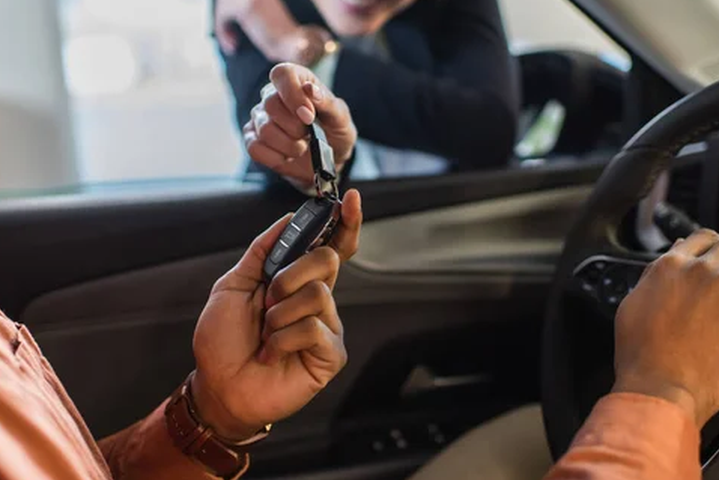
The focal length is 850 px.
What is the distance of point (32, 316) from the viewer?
1.22m

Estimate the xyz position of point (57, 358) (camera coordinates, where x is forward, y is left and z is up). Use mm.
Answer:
(1231, 434, -171)

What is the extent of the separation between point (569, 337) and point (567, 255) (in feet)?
0.33

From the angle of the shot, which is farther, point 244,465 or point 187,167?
point 187,167

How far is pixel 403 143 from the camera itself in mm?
1438

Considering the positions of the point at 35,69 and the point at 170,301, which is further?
the point at 35,69

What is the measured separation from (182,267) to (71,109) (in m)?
0.89

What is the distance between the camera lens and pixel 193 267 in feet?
4.12

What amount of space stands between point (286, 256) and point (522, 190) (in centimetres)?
69

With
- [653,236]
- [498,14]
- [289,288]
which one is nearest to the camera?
[289,288]

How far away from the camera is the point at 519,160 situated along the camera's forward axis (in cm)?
146

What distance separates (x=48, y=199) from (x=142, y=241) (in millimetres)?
157

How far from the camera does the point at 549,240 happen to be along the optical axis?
57.2 inches

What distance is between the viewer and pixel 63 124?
6.39ft

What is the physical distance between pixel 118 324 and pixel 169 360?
0.09 m

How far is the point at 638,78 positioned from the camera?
134 centimetres

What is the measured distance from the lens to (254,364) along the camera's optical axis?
2.86 feet

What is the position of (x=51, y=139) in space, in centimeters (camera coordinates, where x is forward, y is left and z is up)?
(191, 68, 22)

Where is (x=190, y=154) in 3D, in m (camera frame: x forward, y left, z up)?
(1.85, 0.37, 0.19)

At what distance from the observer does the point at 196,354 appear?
90cm

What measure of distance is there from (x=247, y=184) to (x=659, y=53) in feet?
2.09

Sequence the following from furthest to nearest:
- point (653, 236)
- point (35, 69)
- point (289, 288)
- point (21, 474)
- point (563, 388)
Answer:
1. point (35, 69)
2. point (653, 236)
3. point (563, 388)
4. point (289, 288)
5. point (21, 474)

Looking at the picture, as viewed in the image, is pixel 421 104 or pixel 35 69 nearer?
pixel 421 104
